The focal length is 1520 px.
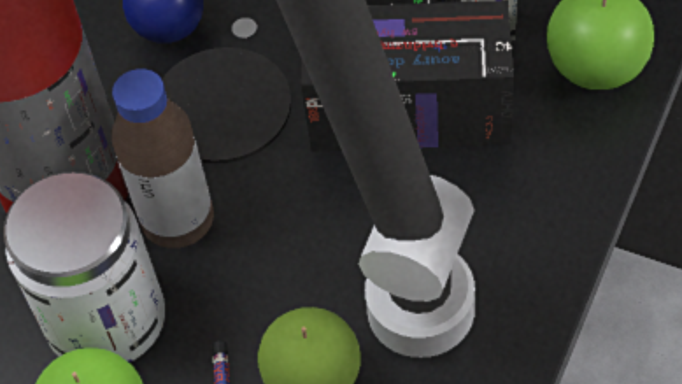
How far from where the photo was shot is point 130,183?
3.140 feet

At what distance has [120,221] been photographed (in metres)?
0.88

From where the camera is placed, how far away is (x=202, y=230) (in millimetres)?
1010

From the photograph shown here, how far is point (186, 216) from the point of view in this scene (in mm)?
985

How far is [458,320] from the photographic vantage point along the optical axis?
36.68 inches

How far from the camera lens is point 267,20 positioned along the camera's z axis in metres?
1.11

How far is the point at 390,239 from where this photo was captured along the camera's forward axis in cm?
86.7

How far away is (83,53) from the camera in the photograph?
0.92 meters

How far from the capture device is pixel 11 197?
98.8cm
